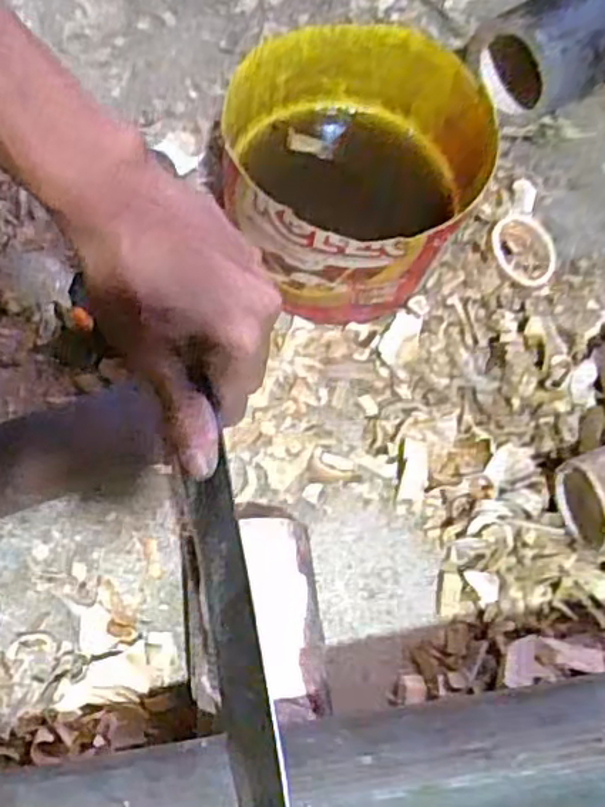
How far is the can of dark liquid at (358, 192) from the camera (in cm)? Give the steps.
Edge pixels: (358, 24), (358, 323)
True size ≈ 18.3 cm
Size in the image = 323 - 24 = 299 px
Focal length ≈ 810 px
Distance = focal length × true size / size in the image = 810 × 18.3 / 299 = 49.6 cm
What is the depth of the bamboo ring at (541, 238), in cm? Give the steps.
Edge pixels: (524, 214), (524, 289)
True size ≈ 4.8 cm
Size in the image = 289 - 214 = 75 px
Distance = focal length × true size / size in the image = 810 × 4.8 / 75 = 51.8 cm
